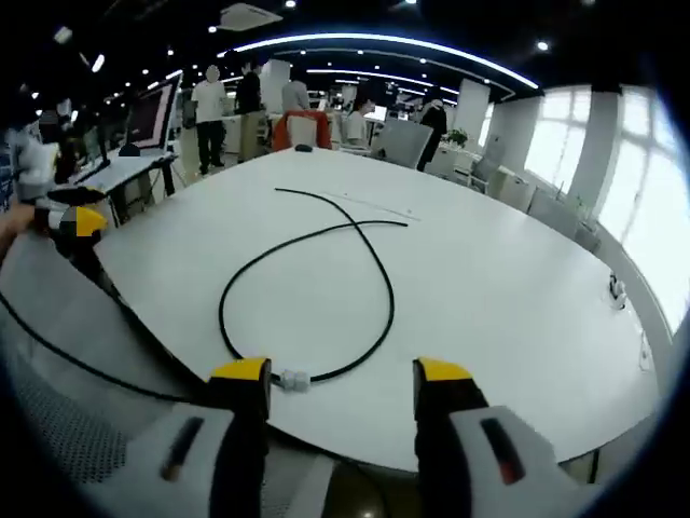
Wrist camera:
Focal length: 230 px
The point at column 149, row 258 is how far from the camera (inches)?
Looks like 13.2 inches.

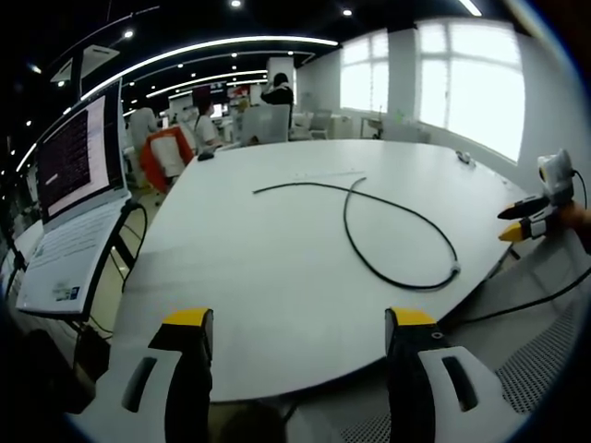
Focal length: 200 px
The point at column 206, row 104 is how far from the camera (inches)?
Looks like 81.8 inches.

